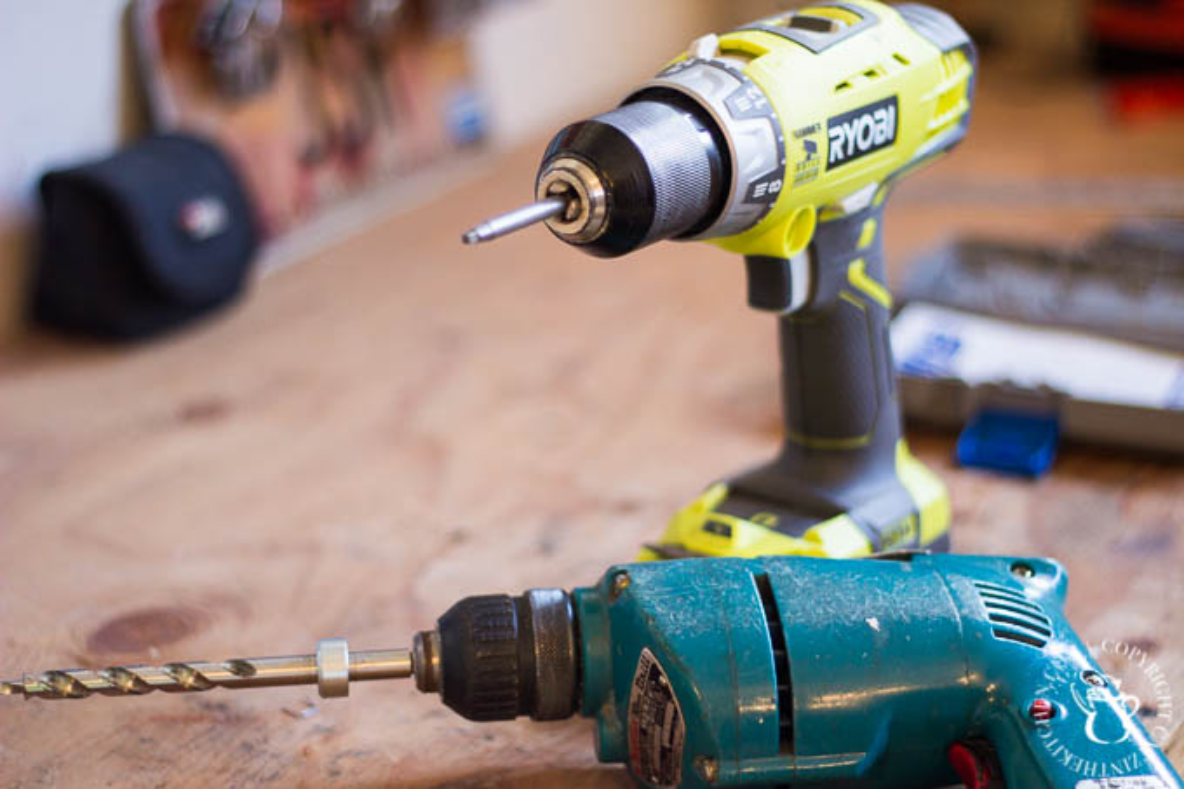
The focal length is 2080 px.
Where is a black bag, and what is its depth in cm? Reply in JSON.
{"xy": [141, 239], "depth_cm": 115.7}
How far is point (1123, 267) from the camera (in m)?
1.11
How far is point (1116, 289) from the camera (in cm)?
110.6
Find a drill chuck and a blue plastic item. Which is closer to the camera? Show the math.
Drill chuck: pixel (634, 176), depth ~ 72.9 cm
Blue plastic item: pixel (1009, 443), depth ~ 99.9 cm
Depths: 72.9 < 99.9
Closer: drill chuck
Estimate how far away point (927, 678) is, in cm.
72.6
